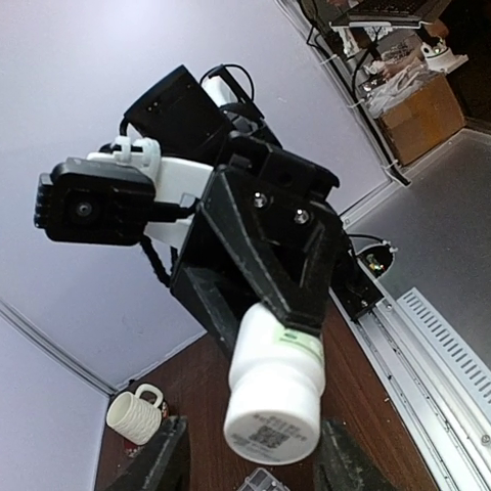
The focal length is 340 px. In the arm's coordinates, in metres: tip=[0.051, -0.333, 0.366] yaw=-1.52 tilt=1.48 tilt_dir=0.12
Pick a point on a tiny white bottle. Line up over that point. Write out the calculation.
Tiny white bottle: pixel (272, 427)
Spot straight below the gripper: (252, 434)
Error right in the picture ~ 0.013 m
Error up in the picture ~ -0.006 m (as if seen from straight overhead; perspective puts the point's pixel above the landing spot)
Picture right, in the arm's axes = (cos(yaw), sin(yaw)) = (cos(-1.52), sin(-1.52)) = (0.051, -0.999)
Picture up, in the arm's axes = (-sin(yaw), cos(yaw)) = (0.999, 0.051)
Move = error right * picture right + error up * picture up = 0.013 * (0.051, -0.999) + (-0.006) * (0.999, 0.051) = (-0.005, -0.013) m
Goal = tip + move = (0.051, -0.333) + (-0.005, -0.013) = (0.046, -0.346) m
Length of the move = sqrt((-0.005)**2 + (-0.013)**2) = 0.014 m
Lined up before moving (within 0.02 m)? 0.014 < 0.02, so yes
